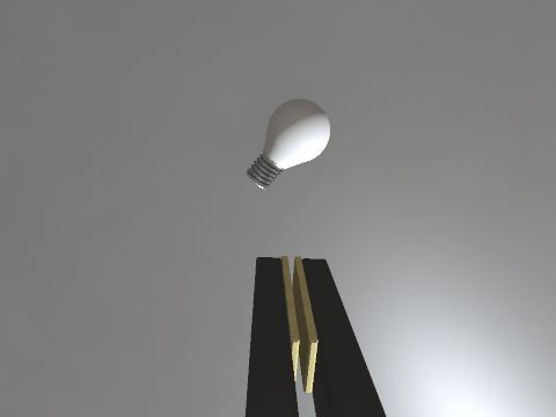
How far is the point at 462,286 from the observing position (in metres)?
0.283

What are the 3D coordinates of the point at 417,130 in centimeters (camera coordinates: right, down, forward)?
(8.5, -4.8, 23.8)

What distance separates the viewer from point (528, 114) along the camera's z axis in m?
0.238

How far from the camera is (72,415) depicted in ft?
1.041

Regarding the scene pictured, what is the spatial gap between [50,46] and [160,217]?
0.117 meters

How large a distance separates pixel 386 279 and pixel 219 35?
19.6cm

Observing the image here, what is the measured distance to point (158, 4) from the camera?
20.5 cm

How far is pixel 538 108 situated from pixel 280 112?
0.158 metres

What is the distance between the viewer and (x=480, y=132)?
0.241 metres

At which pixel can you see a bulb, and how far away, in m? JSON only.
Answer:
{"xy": [291, 139], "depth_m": 0.202}

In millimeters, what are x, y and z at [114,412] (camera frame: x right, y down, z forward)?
(-139, 174, 318)

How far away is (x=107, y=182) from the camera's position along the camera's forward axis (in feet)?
0.792

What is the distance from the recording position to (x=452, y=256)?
0.273 m

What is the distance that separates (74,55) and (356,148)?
17.5 centimetres

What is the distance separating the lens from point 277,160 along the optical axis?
213 mm
